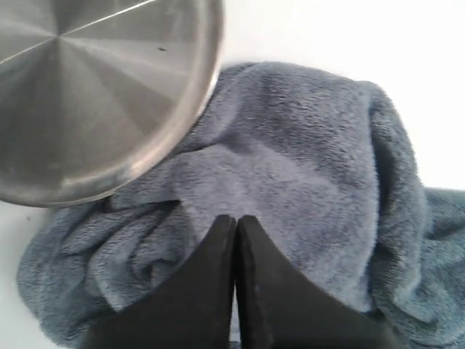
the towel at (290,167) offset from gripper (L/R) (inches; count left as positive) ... -1.4
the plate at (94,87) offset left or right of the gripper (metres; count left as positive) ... 0.106
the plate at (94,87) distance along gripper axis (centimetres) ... 18.3
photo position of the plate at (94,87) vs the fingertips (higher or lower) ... higher
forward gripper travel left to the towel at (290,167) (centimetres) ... 9.9
